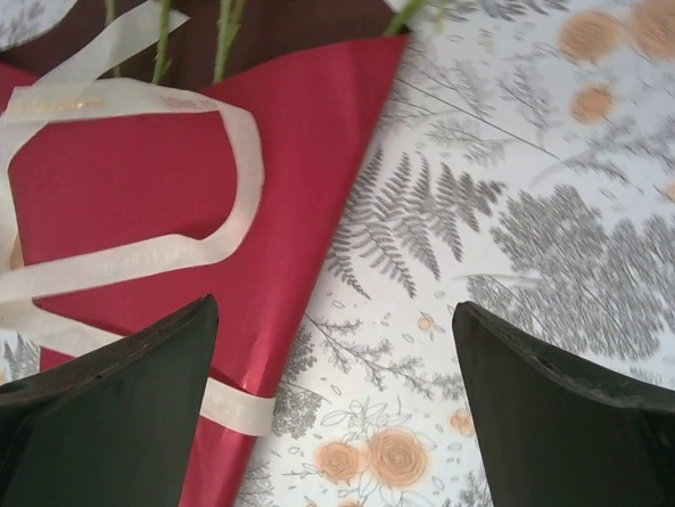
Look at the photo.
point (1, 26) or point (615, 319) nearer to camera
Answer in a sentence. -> It looks like point (615, 319) is nearer.
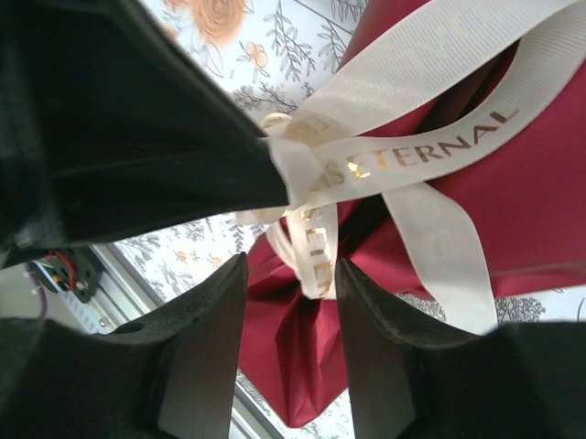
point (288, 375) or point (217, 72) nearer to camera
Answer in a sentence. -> It looks like point (288, 375) is nearer.
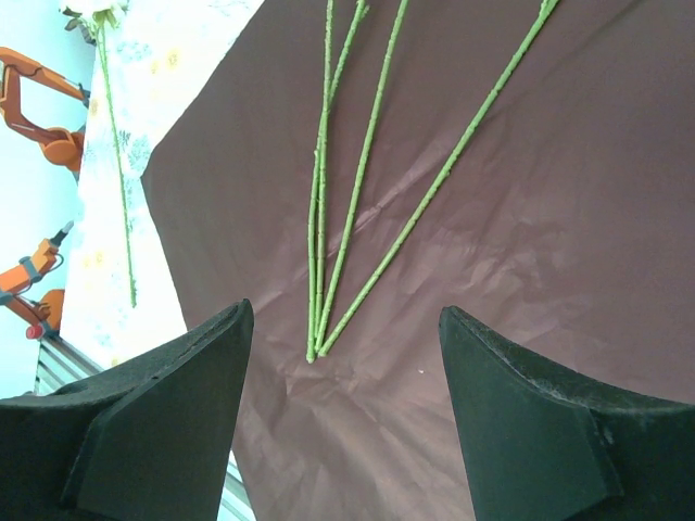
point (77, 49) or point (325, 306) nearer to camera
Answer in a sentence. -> It looks like point (325, 306) is nearer.
